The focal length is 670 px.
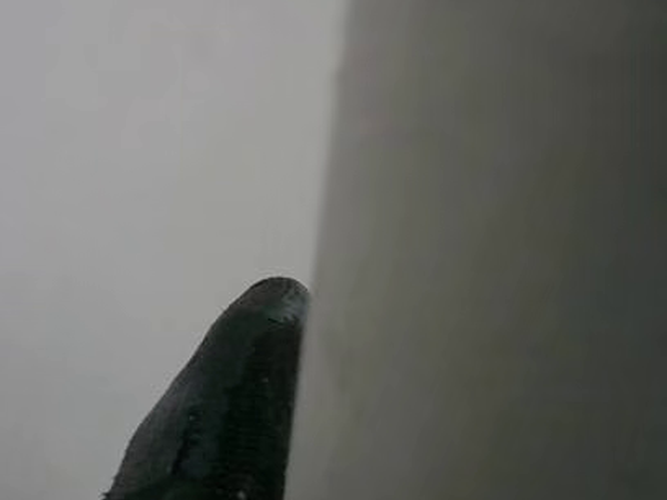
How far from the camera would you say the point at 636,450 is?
142mm

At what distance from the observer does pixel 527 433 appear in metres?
0.131

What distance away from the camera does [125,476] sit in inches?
2.80

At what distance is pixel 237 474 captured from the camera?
0.064m

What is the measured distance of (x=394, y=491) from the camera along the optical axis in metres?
0.111

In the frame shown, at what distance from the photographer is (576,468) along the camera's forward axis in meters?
0.130

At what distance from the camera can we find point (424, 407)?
0.131 m

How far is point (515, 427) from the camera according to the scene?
0.132 m

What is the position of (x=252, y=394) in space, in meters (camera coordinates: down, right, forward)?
(0.015, -0.008, 0.070)

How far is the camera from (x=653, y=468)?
141 millimetres
